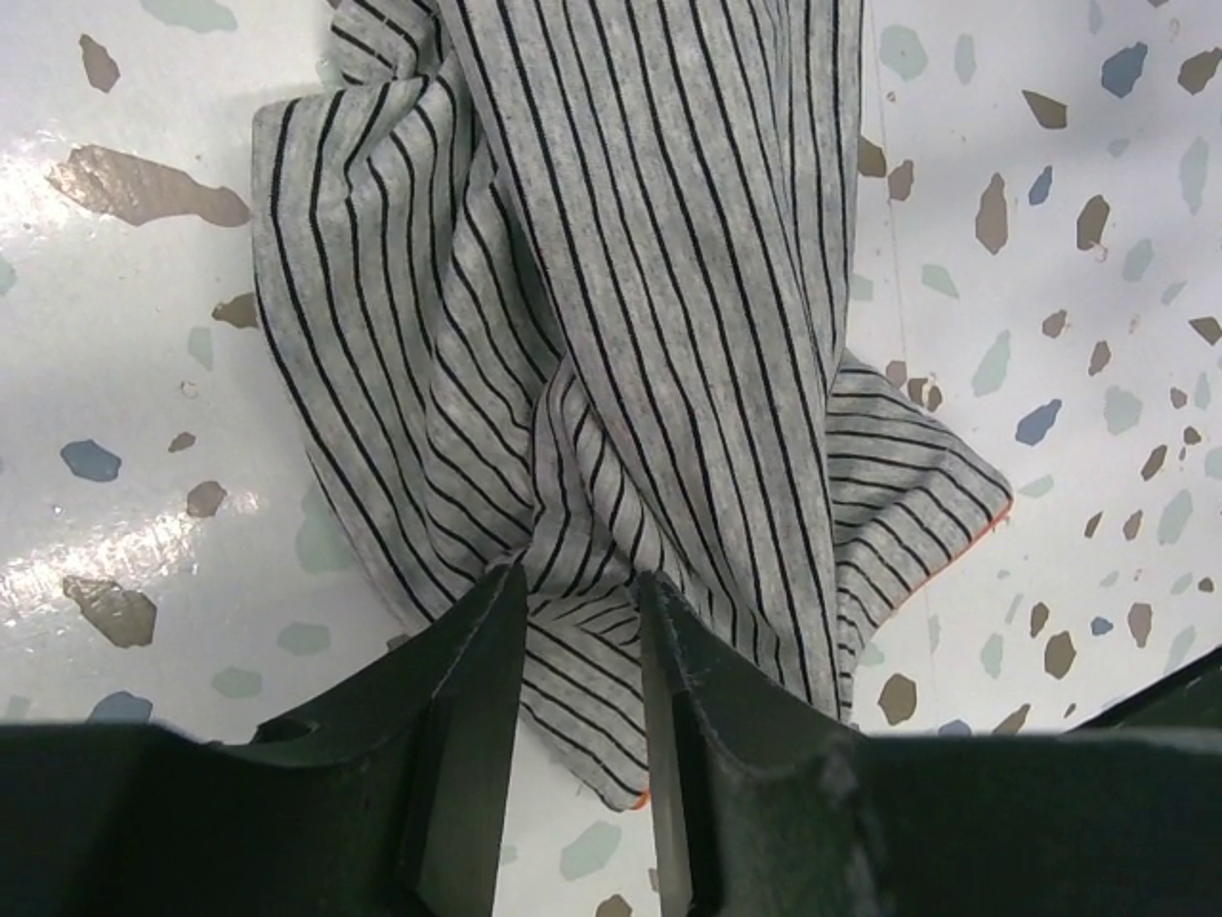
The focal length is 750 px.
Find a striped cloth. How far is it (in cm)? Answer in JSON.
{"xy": [554, 239], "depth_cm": 13.0}
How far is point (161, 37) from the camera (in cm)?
13.0
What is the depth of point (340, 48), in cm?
13.8
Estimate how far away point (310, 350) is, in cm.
13.4
